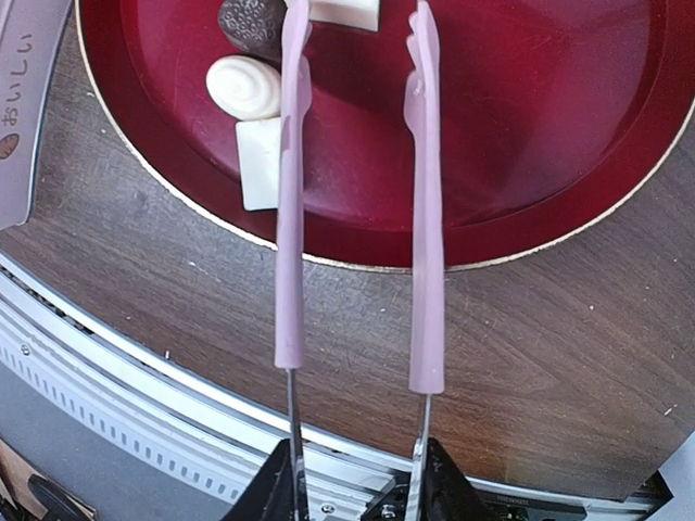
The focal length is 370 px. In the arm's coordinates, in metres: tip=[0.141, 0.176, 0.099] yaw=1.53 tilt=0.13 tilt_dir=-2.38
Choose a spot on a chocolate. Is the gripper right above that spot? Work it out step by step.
Chocolate: pixel (252, 22)
Where the gripper would land: (375, 309)
Error right in the image ≈ -0.045 m
Error up in the image ≈ 0.131 m
Image right, in the arm's axes = (cos(yaw), sin(yaw)) = (cos(1.53), sin(1.53)) = (0.041, 0.999)
Image up, in the arm's axes = (-sin(yaw), cos(yaw)) = (-0.999, 0.041)
Move = error right * image right + error up * image up = -0.045 * (0.041, 0.999) + 0.131 * (-0.999, 0.041) = (-0.133, -0.040) m
Goal = tip + move = (0.141, 0.176) + (-0.133, -0.040) = (0.008, 0.136) m
Distance to move = sqrt((-0.133)^2 + (-0.040)^2) = 0.139 m
Lined up (within 0.02 m)? 0.139 >= 0.02, so no
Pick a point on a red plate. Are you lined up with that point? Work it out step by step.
Red plate: pixel (568, 94)
Where the gripper would land: (375, 309)
Error right in the image ≈ 0.089 m
Error up in the image ≈ 0.106 m
Image right, in the arm's axes = (cos(yaw), sin(yaw)) = (cos(1.53), sin(1.53)) = (0.041, 0.999)
Image up, in the arm's axes = (-sin(yaw), cos(yaw)) = (-0.999, 0.041)
Move = error right * image right + error up * image up = 0.089 * (0.041, 0.999) + 0.106 * (-0.999, 0.041) = (-0.102, 0.093) m
Goal = tip + move = (0.141, 0.176) + (-0.102, 0.093) = (0.039, 0.269) m
Distance to move = sqrt((-0.102)^2 + 0.093^2) = 0.138 m
Lined up (within 0.02 m)? 0.138 >= 0.02, so no
